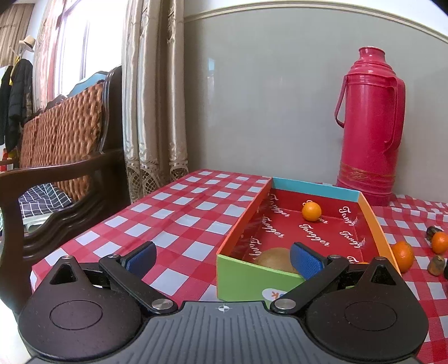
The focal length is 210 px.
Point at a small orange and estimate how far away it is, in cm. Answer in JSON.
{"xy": [311, 211], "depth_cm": 31.7}
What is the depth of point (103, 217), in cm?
64.4
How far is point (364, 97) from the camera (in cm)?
32.2
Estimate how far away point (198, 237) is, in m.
0.291
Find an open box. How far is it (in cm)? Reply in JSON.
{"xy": [252, 280], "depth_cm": 15.7}
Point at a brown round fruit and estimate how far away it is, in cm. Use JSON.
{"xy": [273, 258], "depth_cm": 18.2}
